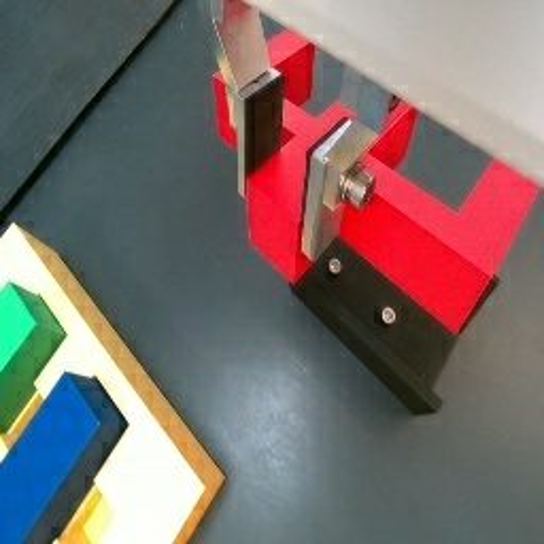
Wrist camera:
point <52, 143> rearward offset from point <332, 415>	9.5 centimeters
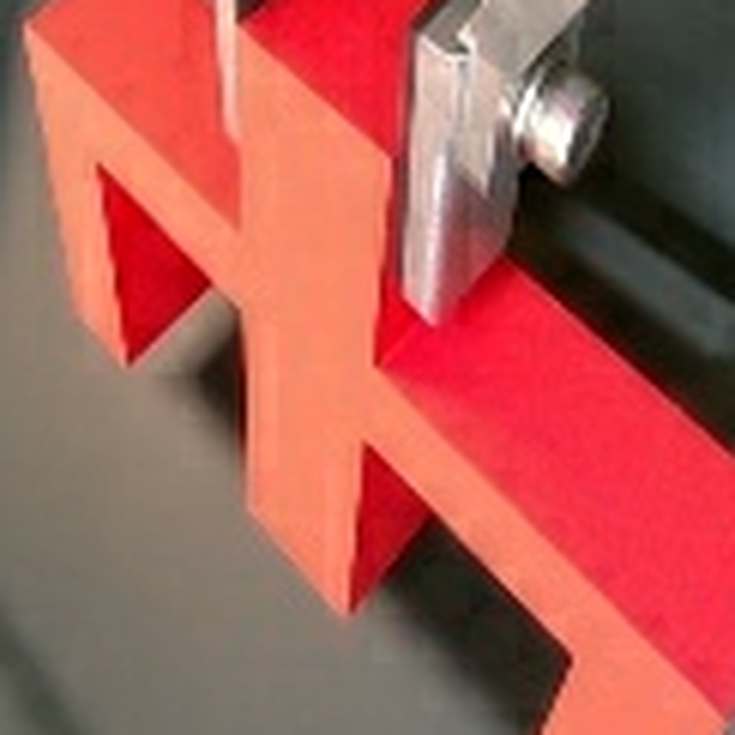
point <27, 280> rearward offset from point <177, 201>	16.7 centimeters
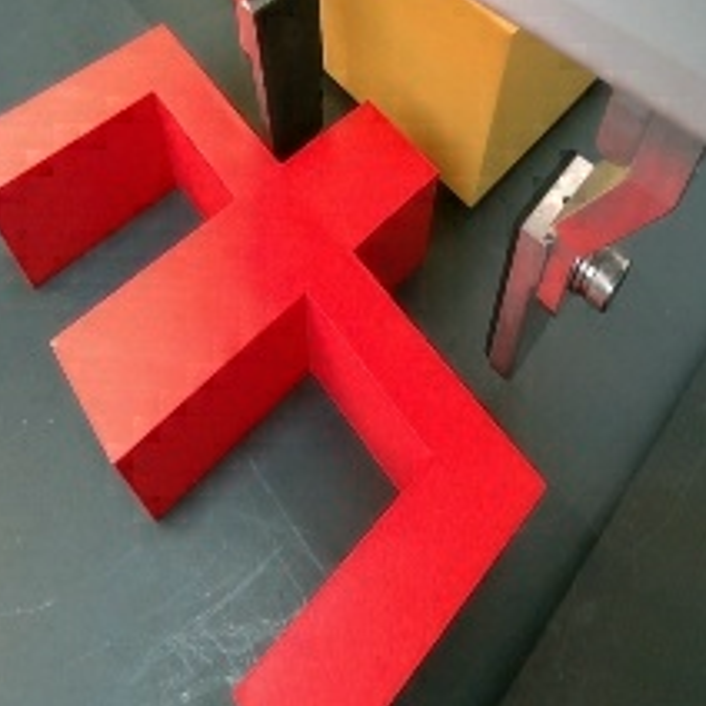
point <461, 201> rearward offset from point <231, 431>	4.3 centimeters
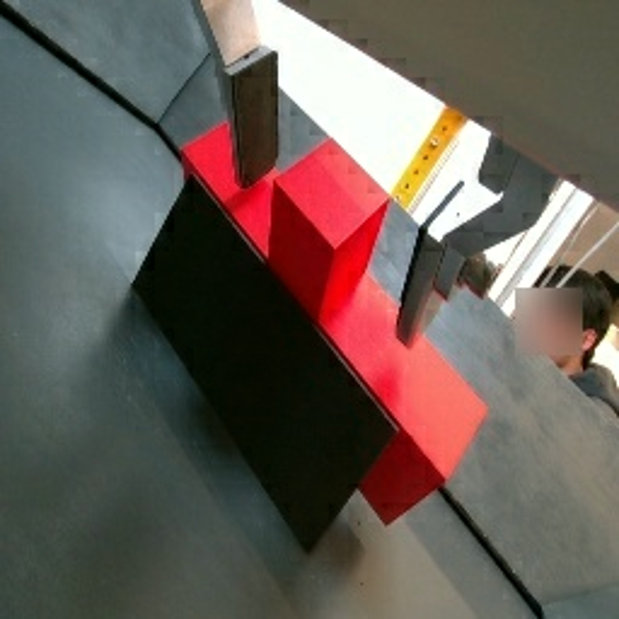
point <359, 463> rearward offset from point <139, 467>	2.7 centimeters
